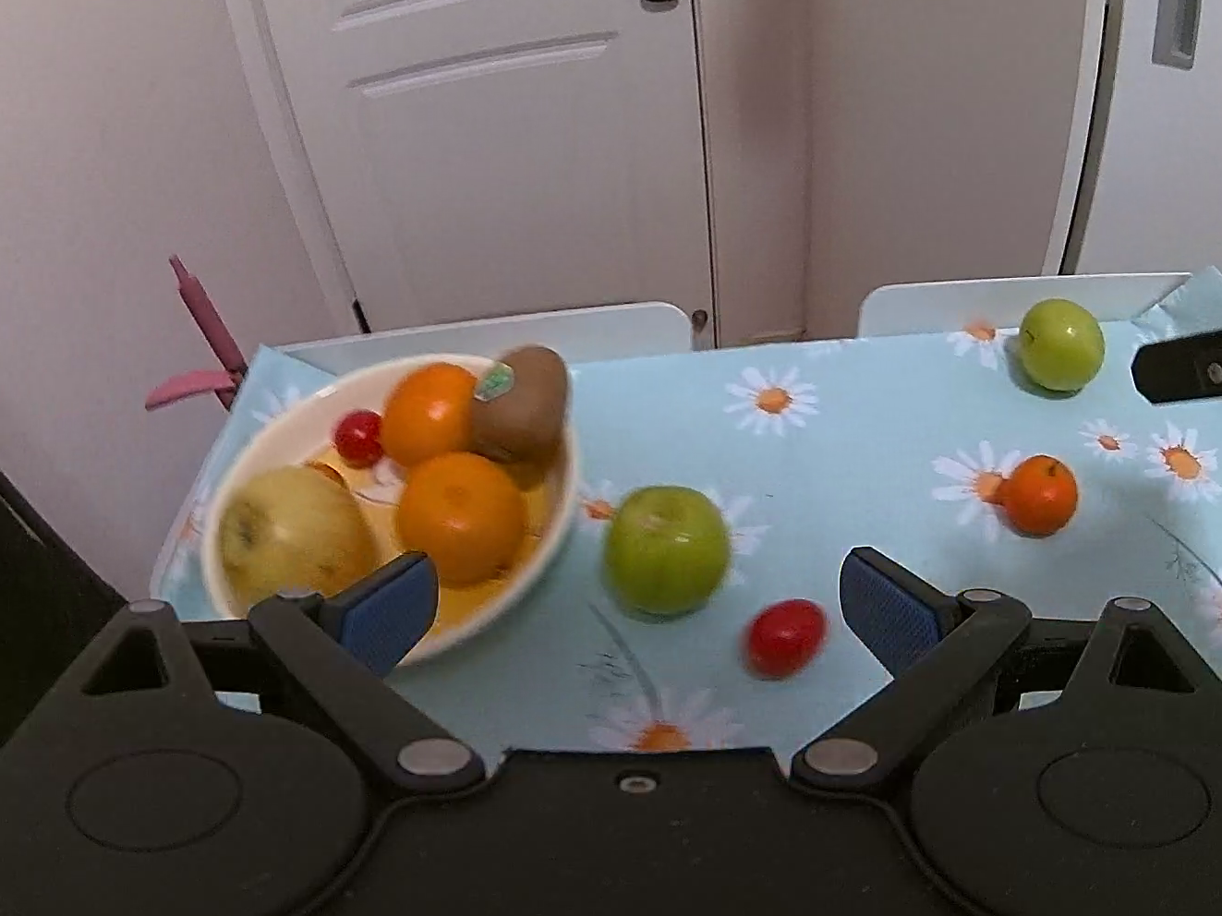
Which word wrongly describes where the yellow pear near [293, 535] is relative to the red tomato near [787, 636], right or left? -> right
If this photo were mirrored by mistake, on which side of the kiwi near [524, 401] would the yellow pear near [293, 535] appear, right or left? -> right
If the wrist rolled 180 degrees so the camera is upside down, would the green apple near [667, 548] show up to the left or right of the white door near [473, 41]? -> left
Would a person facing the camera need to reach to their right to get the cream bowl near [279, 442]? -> yes
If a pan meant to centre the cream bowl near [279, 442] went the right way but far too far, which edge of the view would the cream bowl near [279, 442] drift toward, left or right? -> right
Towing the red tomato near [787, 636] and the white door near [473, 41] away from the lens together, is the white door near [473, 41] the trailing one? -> no
